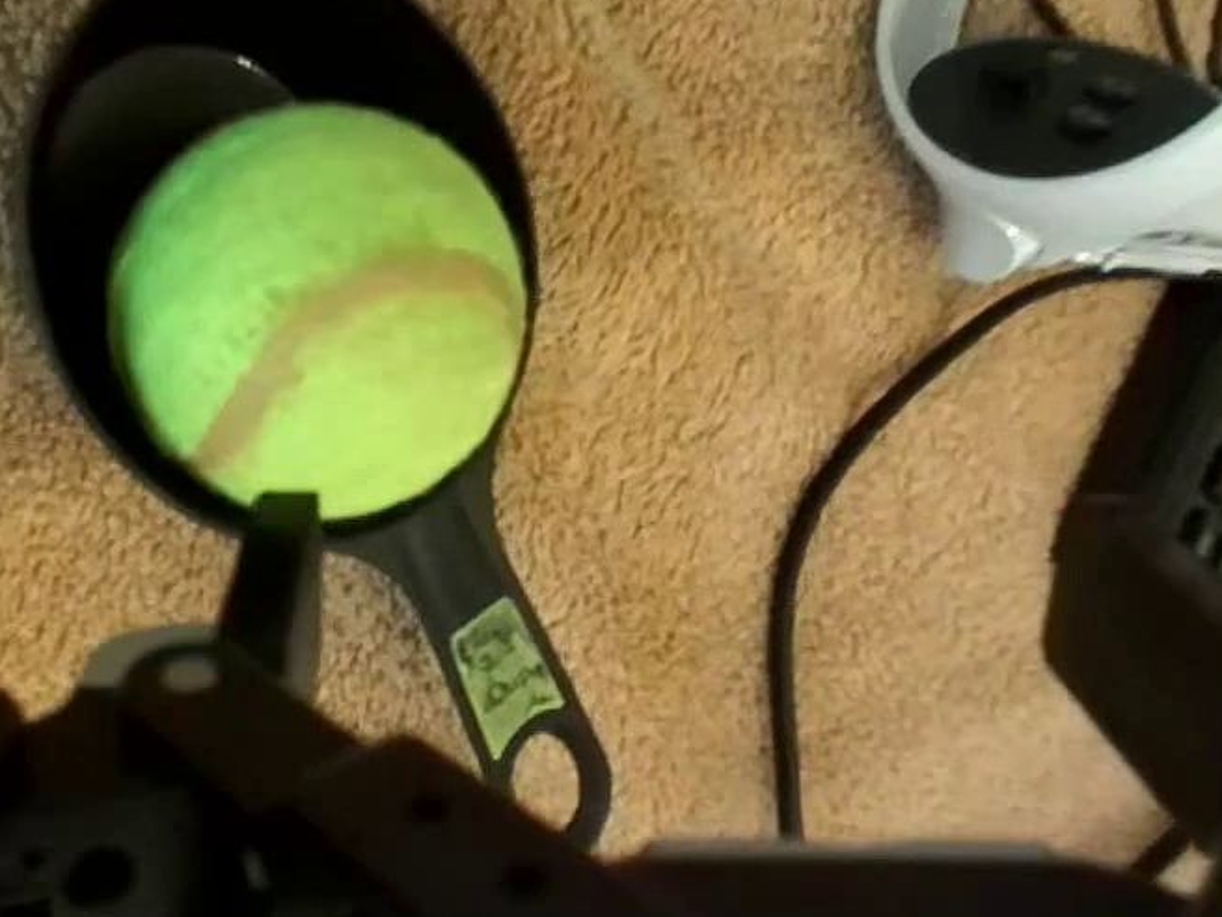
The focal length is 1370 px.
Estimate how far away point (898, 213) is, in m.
0.313
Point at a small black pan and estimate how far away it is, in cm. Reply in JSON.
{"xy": [250, 23], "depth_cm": 21.7}
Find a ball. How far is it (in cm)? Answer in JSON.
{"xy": [315, 302], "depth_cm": 18.6}
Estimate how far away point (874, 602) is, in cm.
32.1
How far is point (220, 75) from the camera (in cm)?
22.3
